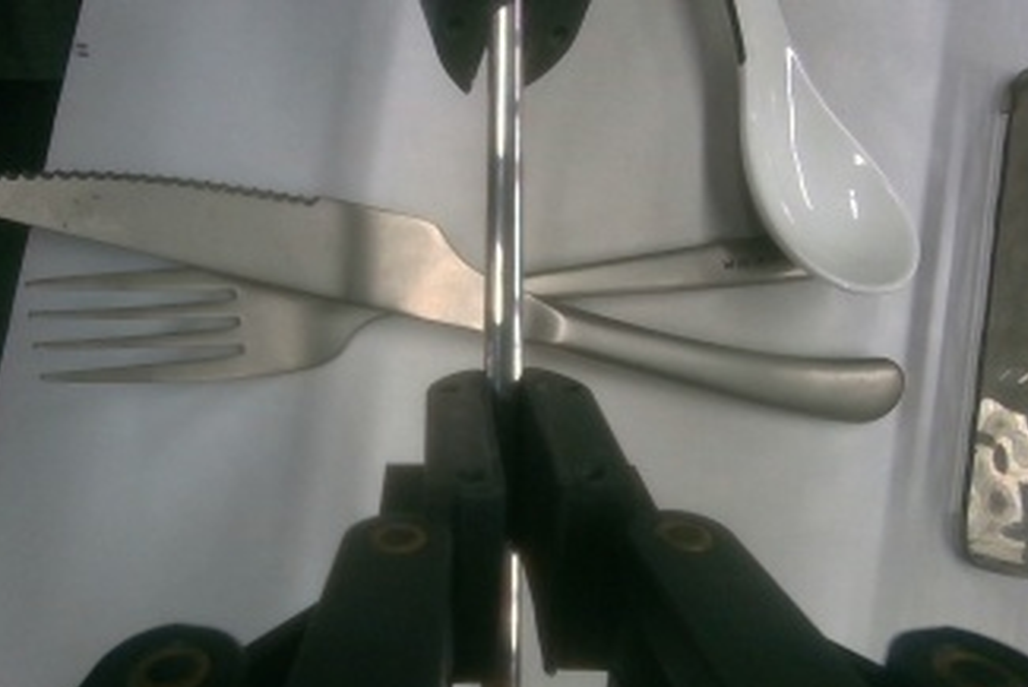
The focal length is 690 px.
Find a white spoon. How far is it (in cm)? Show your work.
Position in the image: (827, 201)
Opposite edges: (740, 65), (880, 291)
Size in the image = sqrt((880 - 740)**2 + (291 - 65)**2) = 266 px
Actual size ~ 6.8 cm
Distance = focal length * actual size / size in the image = 690 * 6.8 / 266 = 17.6 cm
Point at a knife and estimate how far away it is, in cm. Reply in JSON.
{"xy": [324, 245], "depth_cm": 14.2}
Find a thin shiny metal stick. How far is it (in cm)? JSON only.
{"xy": [504, 242], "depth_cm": 9.2}
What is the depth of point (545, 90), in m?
0.17
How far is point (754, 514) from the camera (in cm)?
18.1
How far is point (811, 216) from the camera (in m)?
0.18
